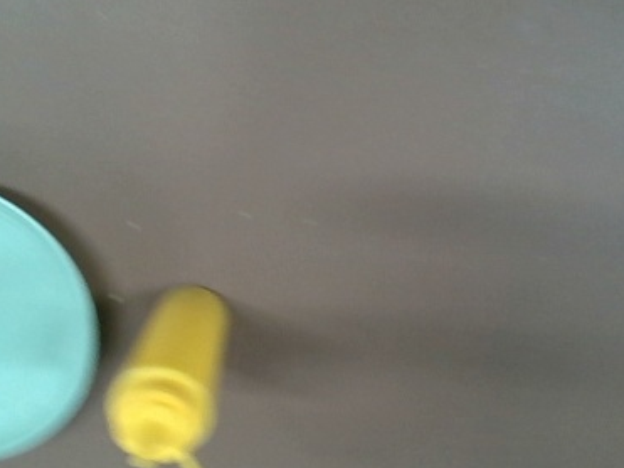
Determine the distance from the yellow bottle located at column 170, row 372 to the point at column 244, row 39. 8.3 inches
In terms of depth, which comes first from the camera: the point at column 313, row 243 or the yellow bottle located at column 170, row 372? the yellow bottle located at column 170, row 372
Looking at this photo, what's the depth of the point at column 503, row 248? 17.7 inches
How far away from the viewer does the point at column 577, row 455 sit? 19.4 inches
camera to the point at column 58, row 64 distance pls 15.9 inches
From the point at column 577, row 455, how far is the point at column 58, row 64? 18.2 inches
Distance from camera to the point at column 244, row 39: does it exceed 7.7 inches? Yes or no? yes
Any idea how far the point at column 83, row 108 is from the point at column 313, row 243? 6.7 inches
